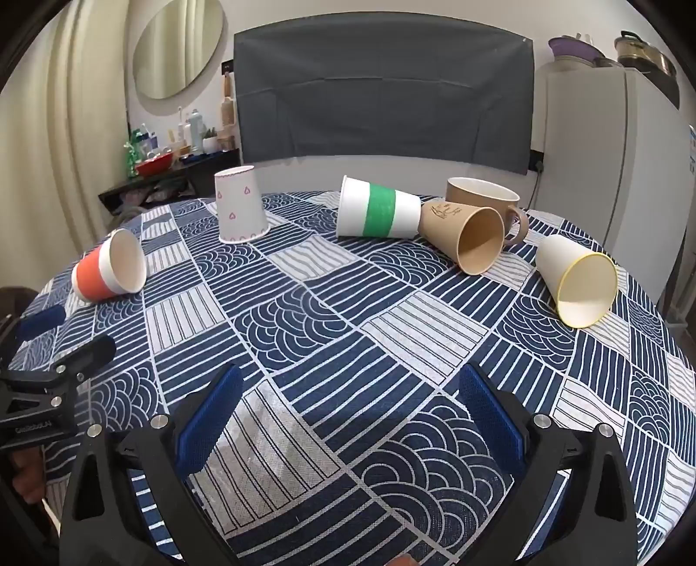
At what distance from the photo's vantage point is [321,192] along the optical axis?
48.1 centimetres

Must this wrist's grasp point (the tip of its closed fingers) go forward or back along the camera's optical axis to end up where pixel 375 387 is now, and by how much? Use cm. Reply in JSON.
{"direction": "forward", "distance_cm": 2.5}

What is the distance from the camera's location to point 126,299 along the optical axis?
228 mm

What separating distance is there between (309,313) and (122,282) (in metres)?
0.215

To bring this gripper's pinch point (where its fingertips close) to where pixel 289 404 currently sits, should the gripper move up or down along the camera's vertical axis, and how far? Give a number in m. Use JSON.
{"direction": "down", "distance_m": 0.031}

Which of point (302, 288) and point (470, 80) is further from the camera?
point (470, 80)

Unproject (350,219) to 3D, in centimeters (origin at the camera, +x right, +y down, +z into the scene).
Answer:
(0.4, -7.6, 28.2)

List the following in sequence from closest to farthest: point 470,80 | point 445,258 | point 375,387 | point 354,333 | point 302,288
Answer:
1. point 375,387
2. point 354,333
3. point 302,288
4. point 445,258
5. point 470,80

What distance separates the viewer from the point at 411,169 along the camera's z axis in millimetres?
908

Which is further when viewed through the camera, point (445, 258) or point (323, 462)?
point (445, 258)

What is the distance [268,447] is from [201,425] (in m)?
0.065

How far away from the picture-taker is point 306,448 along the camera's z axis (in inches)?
4.82

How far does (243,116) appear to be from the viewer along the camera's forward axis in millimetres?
860

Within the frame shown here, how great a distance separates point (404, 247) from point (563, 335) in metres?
0.197

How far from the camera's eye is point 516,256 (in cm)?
27.9

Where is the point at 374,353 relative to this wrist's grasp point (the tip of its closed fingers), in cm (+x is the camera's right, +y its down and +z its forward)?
(1.7, 0.6, 4.7)

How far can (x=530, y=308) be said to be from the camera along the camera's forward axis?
0.677ft

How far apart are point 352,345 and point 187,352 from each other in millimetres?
125

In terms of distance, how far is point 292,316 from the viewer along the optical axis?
0.208m

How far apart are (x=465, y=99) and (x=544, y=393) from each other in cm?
99.3

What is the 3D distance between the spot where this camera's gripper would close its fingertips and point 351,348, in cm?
5.1

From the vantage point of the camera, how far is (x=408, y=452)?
0.389 ft

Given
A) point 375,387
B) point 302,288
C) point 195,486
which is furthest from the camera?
point 302,288

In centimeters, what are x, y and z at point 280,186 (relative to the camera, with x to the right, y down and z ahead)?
(-27.4, -42.4, 102.7)

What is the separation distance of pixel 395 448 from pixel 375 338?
83mm

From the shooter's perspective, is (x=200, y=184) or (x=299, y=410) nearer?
(x=299, y=410)

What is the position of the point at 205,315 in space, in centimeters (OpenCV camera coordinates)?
(-12.2, 2.2, 20.9)
